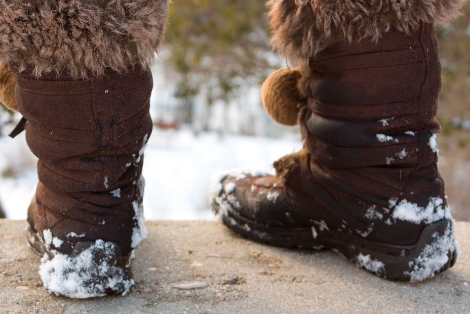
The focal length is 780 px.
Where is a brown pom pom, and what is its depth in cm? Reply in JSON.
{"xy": [283, 96], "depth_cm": 87.5}
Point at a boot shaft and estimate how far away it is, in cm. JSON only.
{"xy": [376, 134], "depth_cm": 78.0}
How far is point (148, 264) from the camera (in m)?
0.83
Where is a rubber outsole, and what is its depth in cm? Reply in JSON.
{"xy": [358, 247], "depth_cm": 82.0}
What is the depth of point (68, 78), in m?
0.71
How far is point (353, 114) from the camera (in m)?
0.78
